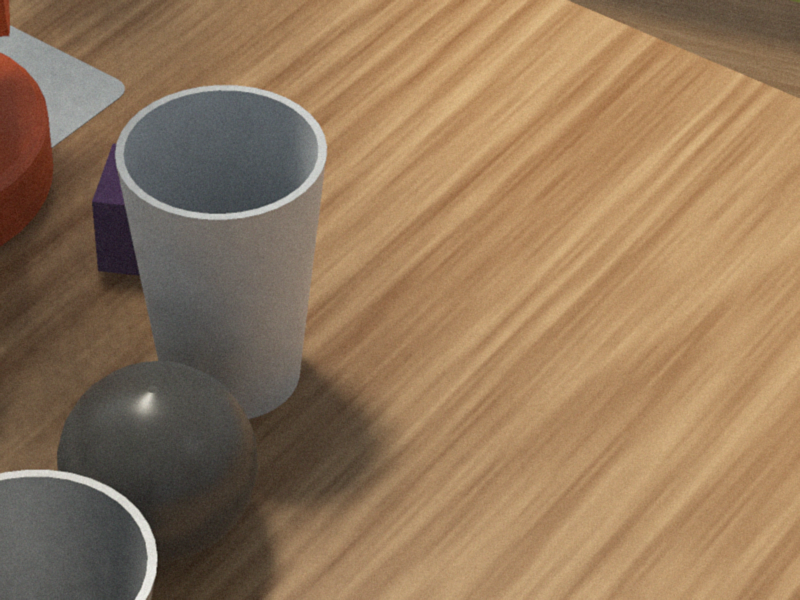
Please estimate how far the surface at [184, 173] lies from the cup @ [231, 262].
About 0.067 meters apart.
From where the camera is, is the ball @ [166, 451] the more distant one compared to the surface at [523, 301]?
no
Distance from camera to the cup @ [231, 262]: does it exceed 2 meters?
no
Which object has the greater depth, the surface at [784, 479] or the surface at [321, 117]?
The farther one is the surface at [321, 117].
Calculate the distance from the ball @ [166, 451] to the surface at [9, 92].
Around 0.252 meters, point to point.
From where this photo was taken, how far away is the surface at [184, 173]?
1.053 meters, roughly.
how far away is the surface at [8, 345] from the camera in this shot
It's about 1.096 meters away.
